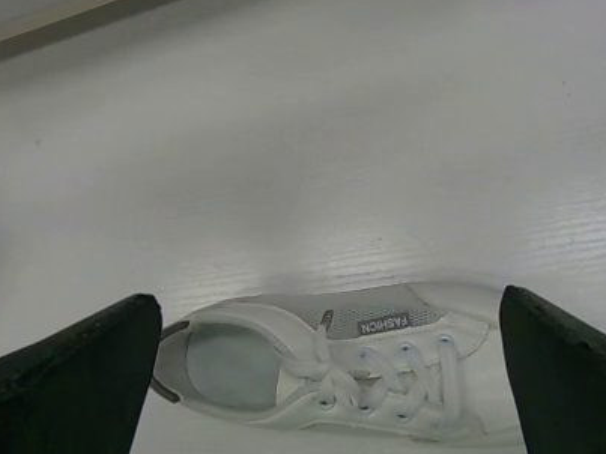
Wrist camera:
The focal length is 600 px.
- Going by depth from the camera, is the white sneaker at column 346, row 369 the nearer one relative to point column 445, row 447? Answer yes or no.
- Yes
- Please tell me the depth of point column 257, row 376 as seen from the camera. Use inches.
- About 12.4 in
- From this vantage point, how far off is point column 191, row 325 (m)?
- About 0.318 m
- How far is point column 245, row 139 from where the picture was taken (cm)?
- About 40.8 cm
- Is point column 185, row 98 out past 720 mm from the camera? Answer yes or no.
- No
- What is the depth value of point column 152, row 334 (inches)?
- About 5.8 in
